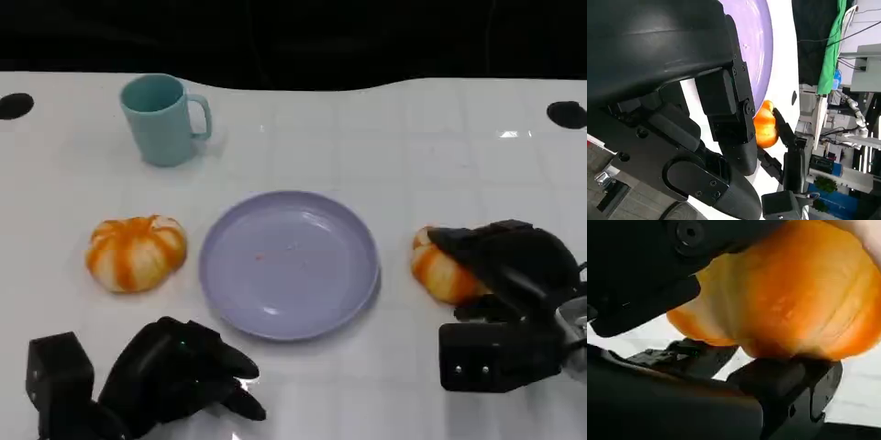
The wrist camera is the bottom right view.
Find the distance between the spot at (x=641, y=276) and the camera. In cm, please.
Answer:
~7.7 cm
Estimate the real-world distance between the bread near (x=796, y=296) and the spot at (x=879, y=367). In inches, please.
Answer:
~6.8 in
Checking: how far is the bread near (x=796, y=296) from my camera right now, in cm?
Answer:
~10.1 cm
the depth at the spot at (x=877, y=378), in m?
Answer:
~0.269 m
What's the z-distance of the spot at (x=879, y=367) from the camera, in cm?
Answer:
~24.7 cm
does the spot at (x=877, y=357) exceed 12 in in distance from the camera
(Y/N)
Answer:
N
